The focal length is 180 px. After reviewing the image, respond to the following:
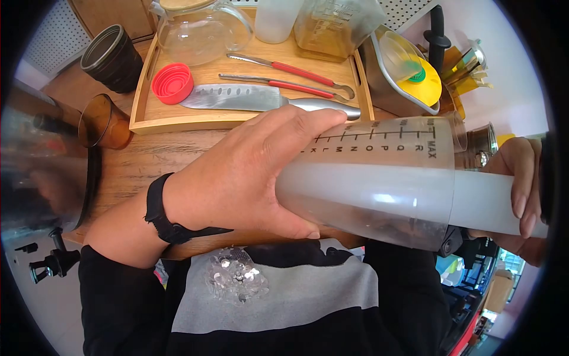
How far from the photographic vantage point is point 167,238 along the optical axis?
0.147 metres

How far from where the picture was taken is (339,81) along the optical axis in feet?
0.907

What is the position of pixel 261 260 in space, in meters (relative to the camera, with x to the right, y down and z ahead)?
(-0.014, 0.094, 0.194)

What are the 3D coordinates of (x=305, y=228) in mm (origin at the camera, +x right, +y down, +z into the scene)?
(25, 40, 142)

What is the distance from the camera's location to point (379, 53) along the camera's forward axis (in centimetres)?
20.6

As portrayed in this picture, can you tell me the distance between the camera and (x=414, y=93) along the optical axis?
260 mm

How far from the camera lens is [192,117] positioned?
0.697 feet

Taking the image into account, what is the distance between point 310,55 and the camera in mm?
263

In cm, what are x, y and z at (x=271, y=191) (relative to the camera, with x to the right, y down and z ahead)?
(-0.2, 1.0, 13.9)

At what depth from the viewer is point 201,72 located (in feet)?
0.791

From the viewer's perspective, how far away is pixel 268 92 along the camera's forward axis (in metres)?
0.248

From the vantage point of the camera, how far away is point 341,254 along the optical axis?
20.1 centimetres

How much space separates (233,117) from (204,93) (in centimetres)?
7.4

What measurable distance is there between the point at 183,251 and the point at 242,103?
0.241 metres
